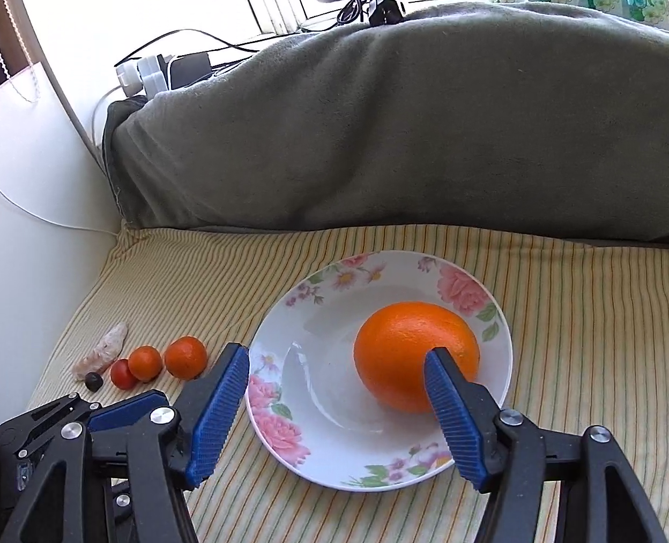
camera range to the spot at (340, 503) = 16.6 cm.
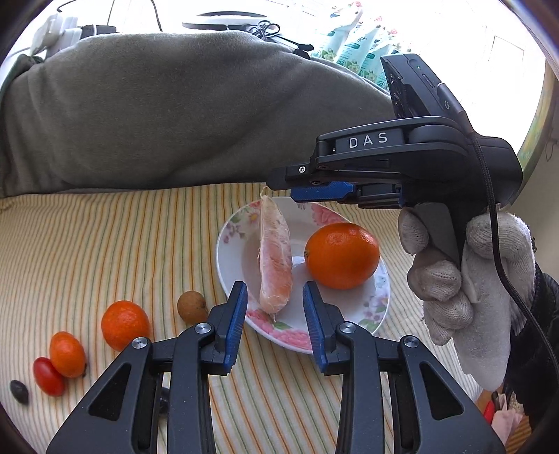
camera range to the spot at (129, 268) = 16.6 cm.
